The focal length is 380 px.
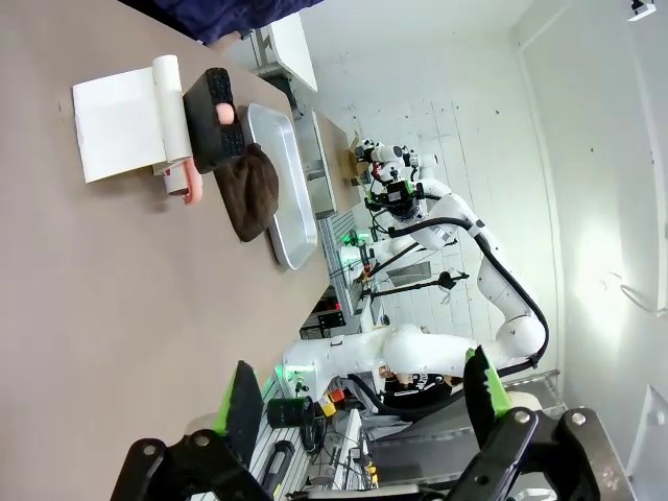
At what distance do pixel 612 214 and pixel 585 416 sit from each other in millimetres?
2978

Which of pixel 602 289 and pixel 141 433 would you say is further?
pixel 602 289

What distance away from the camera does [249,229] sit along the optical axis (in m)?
0.610

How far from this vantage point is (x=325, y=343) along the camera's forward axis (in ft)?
3.467

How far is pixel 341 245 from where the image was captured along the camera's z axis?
2.372 metres

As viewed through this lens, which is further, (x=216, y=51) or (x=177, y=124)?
(x=216, y=51)

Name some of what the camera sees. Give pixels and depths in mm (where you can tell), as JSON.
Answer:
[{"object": "table", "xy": [95, 314], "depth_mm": 289}, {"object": "tray", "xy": [287, 188]}]

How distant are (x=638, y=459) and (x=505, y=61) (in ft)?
12.923

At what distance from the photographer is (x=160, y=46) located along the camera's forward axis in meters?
0.429

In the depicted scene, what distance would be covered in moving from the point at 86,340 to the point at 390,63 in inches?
162.30

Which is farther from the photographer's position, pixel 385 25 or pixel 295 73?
pixel 385 25

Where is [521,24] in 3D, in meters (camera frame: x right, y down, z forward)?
(1.802, -2.459, 2.922)

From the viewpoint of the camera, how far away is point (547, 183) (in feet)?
11.258

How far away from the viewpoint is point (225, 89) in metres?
0.288

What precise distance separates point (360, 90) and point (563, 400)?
13.889 feet

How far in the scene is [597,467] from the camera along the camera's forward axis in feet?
0.219

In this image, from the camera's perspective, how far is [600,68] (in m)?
1.908

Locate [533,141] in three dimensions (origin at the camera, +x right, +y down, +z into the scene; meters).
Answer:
(1.983, -1.324, 3.400)
